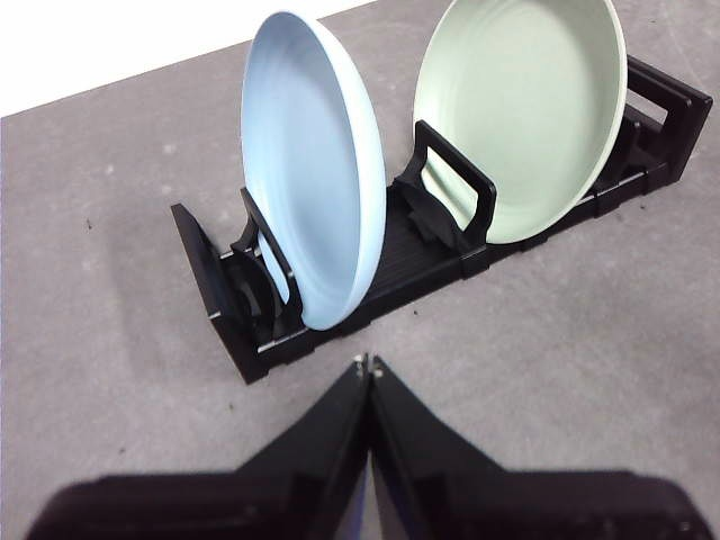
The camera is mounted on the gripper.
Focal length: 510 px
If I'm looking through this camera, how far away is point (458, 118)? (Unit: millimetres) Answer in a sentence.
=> Along the camera's viewing axis, point (458, 118) is 444 mm out.
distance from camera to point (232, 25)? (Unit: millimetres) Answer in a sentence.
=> Point (232, 25) lies at roughly 703 mm from the camera.
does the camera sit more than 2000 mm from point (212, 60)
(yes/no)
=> no
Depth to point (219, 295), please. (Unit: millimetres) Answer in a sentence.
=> From the lens, point (219, 295) is about 327 mm away.
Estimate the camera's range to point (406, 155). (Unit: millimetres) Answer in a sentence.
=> Relative to the camera, point (406, 155) sits at a depth of 514 mm.
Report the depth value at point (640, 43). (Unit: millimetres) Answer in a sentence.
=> Seen from the camera, point (640, 43) lies at a depth of 595 mm.
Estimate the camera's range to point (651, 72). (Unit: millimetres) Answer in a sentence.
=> From the look of it, point (651, 72) is 417 mm from the camera.
